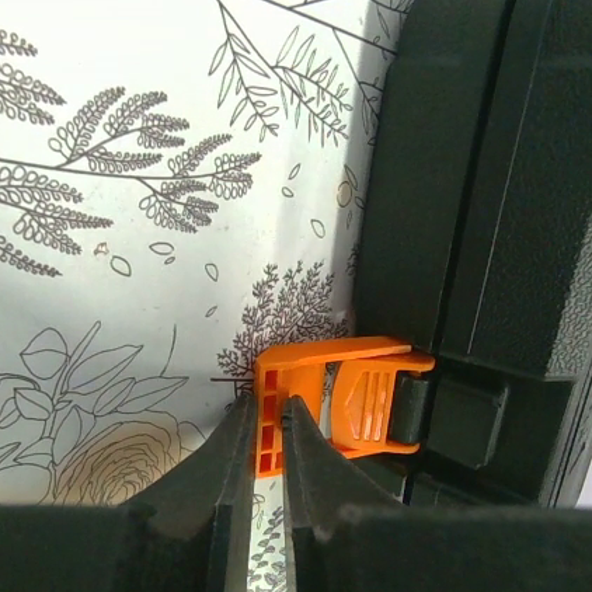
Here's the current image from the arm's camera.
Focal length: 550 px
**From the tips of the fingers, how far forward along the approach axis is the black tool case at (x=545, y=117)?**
4 centimetres forward.

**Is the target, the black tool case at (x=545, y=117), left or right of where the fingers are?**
Right, that's it.

